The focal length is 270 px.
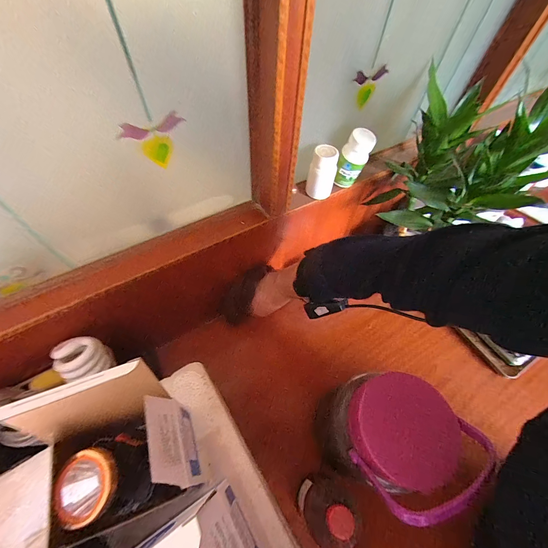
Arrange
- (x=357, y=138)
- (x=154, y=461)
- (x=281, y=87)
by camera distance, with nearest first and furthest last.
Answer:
(x=154, y=461)
(x=281, y=87)
(x=357, y=138)

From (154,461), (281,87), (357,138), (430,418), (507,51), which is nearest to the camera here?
(154,461)

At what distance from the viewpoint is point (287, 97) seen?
0.29m

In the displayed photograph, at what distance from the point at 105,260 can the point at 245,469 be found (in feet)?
1.04

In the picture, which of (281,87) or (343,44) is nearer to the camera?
(281,87)

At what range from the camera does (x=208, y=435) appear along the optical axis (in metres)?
0.31

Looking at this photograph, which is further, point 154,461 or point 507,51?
point 507,51

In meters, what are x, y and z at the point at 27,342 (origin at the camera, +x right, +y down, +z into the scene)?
(-0.366, 0.102, 0.402)

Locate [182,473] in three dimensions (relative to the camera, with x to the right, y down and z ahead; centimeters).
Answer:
(-7.9, 17.1, 23.3)

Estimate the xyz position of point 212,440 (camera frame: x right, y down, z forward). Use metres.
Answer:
(-0.070, 0.191, 0.310)

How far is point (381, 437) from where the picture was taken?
1.005ft

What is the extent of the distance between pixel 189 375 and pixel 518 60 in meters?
0.79

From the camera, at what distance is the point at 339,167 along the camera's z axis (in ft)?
1.51

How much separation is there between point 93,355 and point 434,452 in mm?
438

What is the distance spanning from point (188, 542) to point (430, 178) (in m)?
0.59

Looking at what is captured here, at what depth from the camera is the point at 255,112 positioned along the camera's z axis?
321 millimetres

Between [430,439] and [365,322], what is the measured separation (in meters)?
0.31

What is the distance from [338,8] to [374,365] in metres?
0.60

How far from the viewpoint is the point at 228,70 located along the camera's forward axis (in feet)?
0.97

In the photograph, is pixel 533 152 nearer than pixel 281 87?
No

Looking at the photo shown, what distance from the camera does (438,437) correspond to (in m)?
0.31

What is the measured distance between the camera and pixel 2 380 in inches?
15.08

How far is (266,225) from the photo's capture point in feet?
1.44
